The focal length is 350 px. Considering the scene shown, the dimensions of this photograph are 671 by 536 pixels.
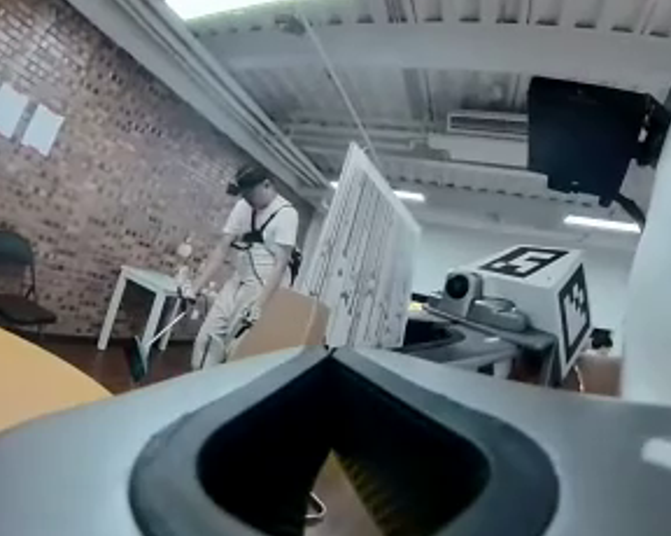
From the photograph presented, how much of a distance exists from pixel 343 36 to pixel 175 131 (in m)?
1.820

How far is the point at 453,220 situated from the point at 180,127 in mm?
3628

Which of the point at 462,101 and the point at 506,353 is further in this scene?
the point at 462,101

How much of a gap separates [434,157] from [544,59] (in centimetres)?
194.6

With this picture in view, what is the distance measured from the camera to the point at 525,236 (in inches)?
180.06

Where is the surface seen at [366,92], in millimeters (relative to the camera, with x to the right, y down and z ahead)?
(320, -1682, 3092)

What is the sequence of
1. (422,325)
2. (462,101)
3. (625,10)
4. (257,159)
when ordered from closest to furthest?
1. (422,325)
2. (625,10)
3. (462,101)
4. (257,159)

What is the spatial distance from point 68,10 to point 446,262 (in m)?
5.032

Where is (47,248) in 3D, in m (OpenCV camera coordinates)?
(-2.068, -0.036, 2.136)

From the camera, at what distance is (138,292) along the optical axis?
9.949ft

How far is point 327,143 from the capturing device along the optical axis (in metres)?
4.153

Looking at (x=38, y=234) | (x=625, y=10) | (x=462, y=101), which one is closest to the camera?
(x=625, y=10)

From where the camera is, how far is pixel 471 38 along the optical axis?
1.932 metres

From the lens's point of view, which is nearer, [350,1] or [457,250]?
[350,1]

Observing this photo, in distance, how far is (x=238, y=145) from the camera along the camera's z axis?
3.810 m

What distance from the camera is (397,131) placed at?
3.500 meters

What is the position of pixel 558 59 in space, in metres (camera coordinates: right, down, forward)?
(1.465, -1.253, 1.779)

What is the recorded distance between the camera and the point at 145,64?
2317 millimetres

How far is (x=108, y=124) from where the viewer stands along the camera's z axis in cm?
229.0

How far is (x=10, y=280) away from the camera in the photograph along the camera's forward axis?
1.920m

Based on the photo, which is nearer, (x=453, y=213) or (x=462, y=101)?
(x=462, y=101)

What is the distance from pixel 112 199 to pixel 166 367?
1.498m

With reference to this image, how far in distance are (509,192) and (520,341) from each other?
191.81 inches
